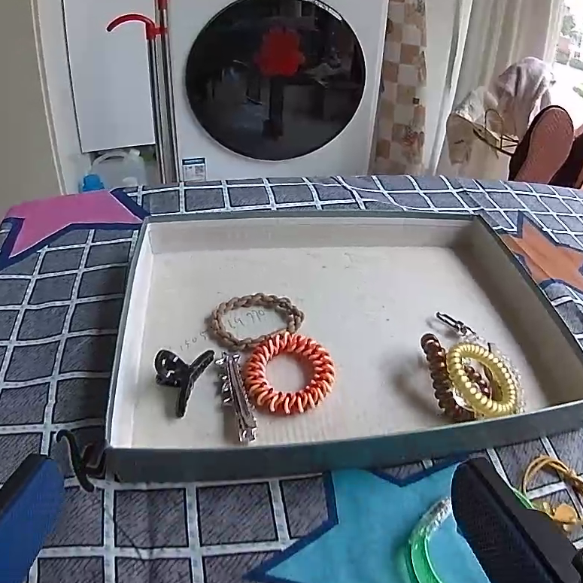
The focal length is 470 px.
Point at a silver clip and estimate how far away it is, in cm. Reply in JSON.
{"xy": [235, 396], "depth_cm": 26.0}
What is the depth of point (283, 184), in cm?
46.2
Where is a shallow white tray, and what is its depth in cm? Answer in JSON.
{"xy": [368, 277], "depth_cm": 35.4}
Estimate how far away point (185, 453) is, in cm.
20.8
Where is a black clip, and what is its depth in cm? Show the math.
Pixel: (180, 375)
Edges: (154, 362), (194, 383)
Apparent span = √((194 - 154)² + (383 - 362)²) = 45 px
Physical span ≈ 2.6 cm
Depth = focal length × physical span / apparent span = 470 × 2.6 / 45 = 27.2 cm
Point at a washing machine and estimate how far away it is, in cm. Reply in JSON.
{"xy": [277, 22], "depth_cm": 101.7}
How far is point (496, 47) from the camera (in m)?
0.953
